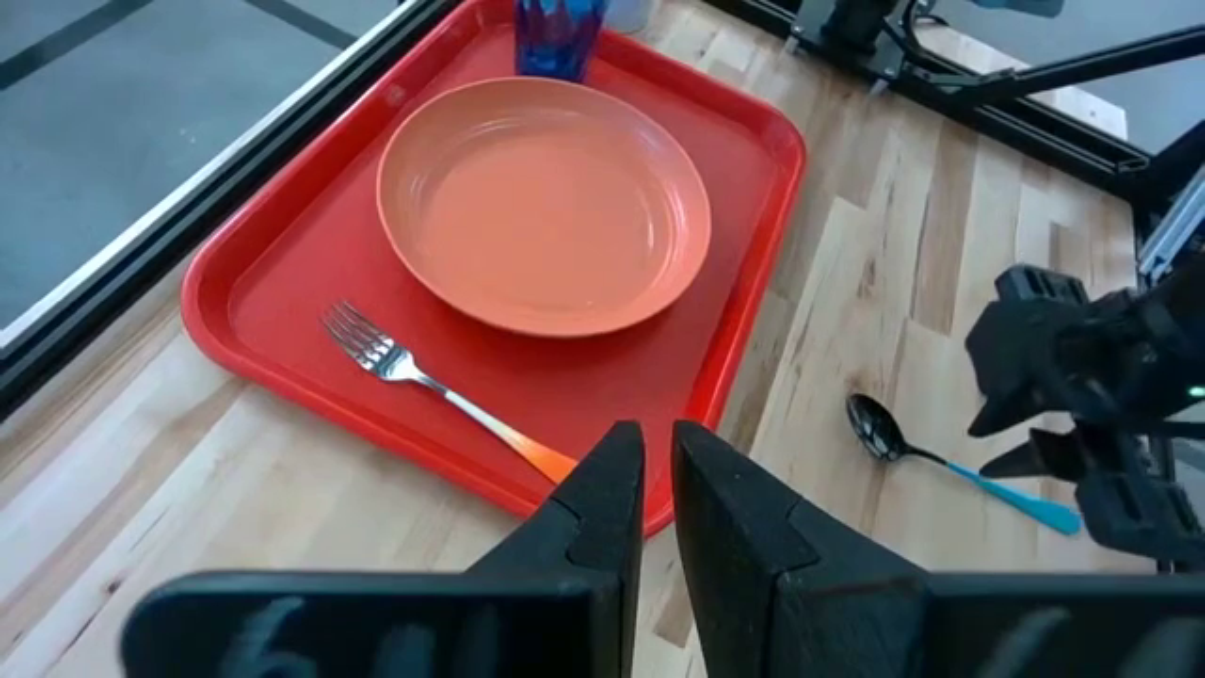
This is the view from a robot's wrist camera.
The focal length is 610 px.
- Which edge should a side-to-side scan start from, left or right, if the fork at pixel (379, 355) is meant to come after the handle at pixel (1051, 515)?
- Right
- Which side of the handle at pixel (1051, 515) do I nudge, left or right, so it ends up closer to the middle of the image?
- Right
